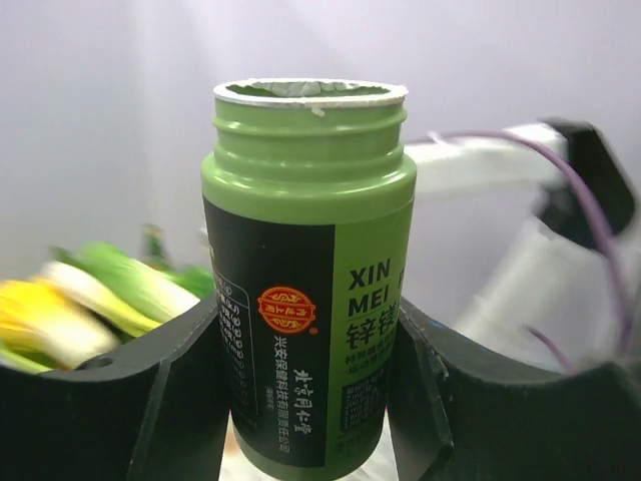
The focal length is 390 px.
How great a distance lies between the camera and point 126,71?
34.12 inches

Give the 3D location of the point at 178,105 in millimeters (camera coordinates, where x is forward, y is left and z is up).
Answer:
(859, 294, 304)

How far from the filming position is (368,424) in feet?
0.344

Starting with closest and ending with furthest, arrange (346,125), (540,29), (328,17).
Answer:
(346,125), (540,29), (328,17)

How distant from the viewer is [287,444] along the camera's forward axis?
0.100m

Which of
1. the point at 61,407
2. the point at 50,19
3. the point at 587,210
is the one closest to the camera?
the point at 61,407

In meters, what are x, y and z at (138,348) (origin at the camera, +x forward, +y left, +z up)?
(0.084, 0.037, -0.022)

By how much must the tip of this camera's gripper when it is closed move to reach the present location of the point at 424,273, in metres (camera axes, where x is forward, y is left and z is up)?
(0.647, -0.227, -0.041)

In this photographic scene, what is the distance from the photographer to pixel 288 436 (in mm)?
99

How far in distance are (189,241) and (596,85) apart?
85.0cm

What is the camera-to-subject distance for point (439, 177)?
1.368 ft

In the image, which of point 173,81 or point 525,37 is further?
point 173,81

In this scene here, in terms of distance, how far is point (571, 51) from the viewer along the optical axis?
50.1 centimetres

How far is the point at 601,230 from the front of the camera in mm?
379

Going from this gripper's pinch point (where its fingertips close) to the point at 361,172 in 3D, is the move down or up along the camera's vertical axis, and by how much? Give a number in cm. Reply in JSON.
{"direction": "up", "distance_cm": 3.1}

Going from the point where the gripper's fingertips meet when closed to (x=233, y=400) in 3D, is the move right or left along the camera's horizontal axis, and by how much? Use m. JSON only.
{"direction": "left", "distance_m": 0.020}

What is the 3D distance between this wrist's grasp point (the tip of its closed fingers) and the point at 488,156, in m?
0.328

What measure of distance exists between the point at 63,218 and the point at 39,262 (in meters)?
0.096

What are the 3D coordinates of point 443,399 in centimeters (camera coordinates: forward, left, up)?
(7.1, -2.4, -2.8)

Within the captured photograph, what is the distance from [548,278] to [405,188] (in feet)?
1.384

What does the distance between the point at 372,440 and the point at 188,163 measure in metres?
0.884

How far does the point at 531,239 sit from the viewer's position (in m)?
0.429

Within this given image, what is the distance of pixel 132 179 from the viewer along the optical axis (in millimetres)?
944

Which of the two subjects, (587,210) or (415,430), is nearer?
(415,430)

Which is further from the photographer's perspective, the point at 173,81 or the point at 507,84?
the point at 173,81

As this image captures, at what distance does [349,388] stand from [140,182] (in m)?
0.997

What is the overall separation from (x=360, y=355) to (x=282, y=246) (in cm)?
3.4
